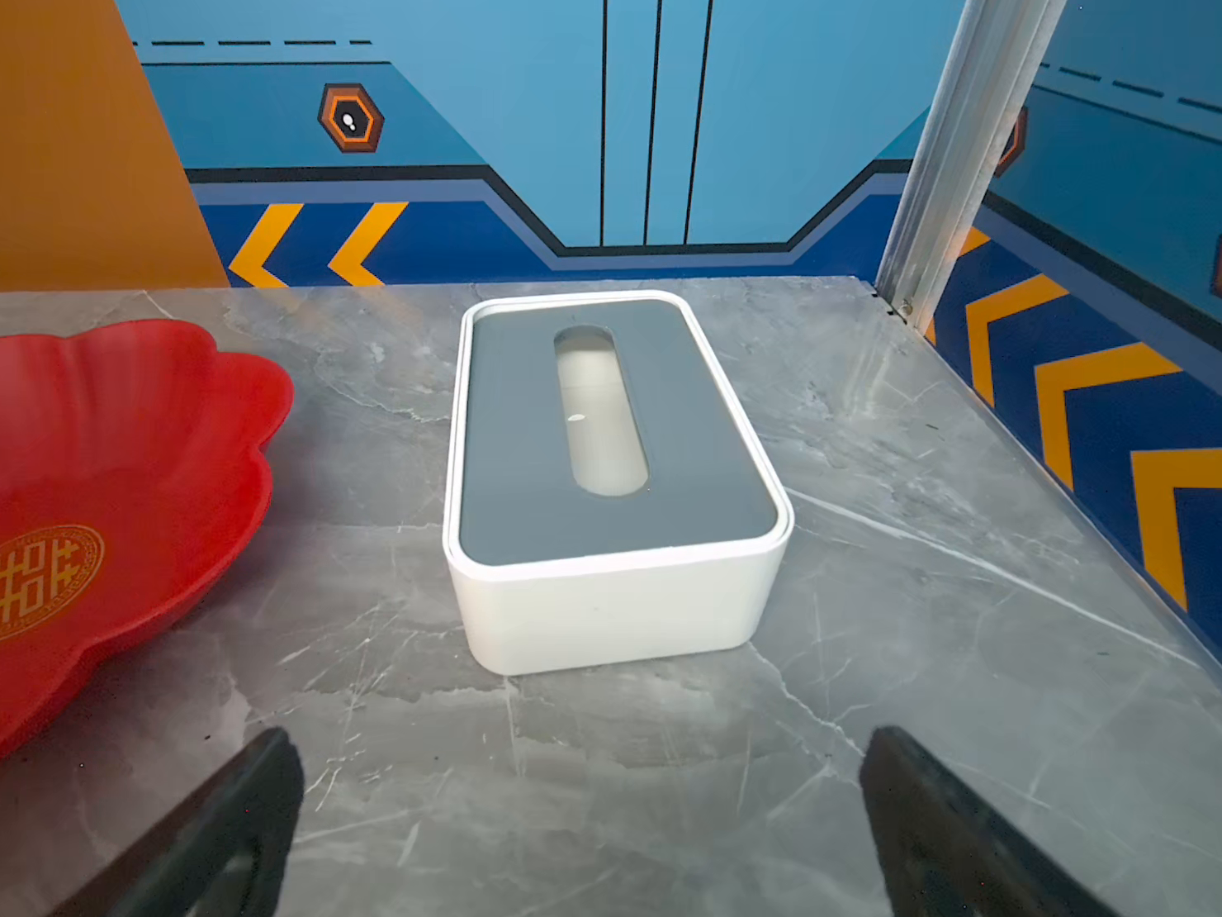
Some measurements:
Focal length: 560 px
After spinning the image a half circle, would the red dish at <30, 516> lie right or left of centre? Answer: Right
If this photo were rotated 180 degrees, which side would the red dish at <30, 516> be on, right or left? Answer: Right
